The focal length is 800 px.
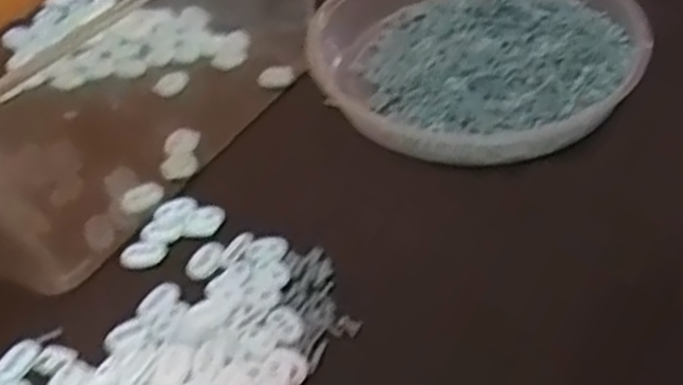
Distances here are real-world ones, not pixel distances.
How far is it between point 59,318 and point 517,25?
366mm

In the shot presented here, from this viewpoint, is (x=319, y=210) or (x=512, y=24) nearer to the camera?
(x=319, y=210)

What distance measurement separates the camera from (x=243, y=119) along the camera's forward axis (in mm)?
561

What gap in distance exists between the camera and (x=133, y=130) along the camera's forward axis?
1.851 feet

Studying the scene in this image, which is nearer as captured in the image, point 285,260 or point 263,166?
point 285,260

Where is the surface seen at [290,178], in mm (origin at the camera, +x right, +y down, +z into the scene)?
(-30, -9, 513)

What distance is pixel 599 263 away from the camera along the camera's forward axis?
1.699 feet

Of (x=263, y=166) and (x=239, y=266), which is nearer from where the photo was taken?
(x=239, y=266)

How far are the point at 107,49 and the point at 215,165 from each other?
18.4 centimetres

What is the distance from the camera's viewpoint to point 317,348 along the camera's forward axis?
417mm

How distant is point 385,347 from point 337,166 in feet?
0.45

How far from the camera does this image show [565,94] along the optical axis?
20.54 inches

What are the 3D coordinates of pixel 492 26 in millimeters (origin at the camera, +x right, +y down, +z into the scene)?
(115, -127, 599)

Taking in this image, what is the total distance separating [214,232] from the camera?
0.49m

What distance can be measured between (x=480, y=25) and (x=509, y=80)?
0.258 ft

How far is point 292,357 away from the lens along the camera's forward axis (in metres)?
0.41

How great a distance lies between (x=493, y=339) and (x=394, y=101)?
0.612 feet

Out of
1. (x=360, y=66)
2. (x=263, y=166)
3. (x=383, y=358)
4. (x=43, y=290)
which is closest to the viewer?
(x=383, y=358)

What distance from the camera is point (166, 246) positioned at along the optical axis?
0.48 m

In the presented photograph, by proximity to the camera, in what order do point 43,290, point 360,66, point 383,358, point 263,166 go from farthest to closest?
point 360,66 → point 263,166 → point 43,290 → point 383,358

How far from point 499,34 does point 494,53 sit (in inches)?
1.28

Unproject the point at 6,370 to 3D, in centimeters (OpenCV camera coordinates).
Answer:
(-16.3, 8.7, 43.5)

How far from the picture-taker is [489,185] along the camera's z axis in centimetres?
50.5
